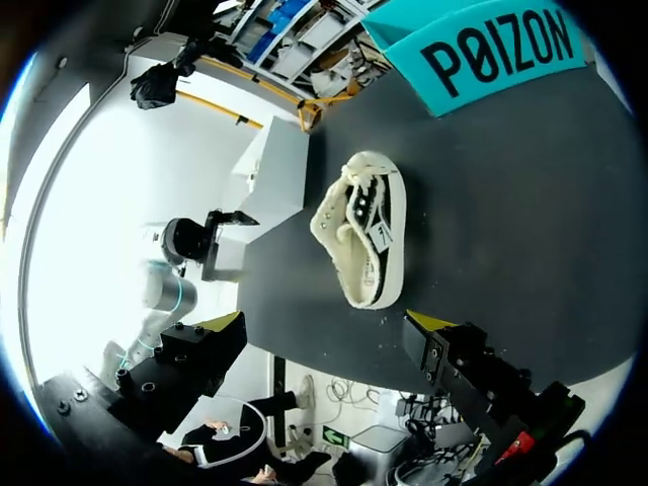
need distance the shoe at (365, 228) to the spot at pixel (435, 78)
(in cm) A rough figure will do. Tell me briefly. Close to 26 cm.
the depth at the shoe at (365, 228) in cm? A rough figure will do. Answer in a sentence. I'd say 26 cm.
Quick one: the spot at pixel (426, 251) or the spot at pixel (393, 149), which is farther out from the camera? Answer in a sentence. I think the spot at pixel (393, 149).
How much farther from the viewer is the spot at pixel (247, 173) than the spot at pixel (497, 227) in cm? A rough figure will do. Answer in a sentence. Depth difference is 60 cm.
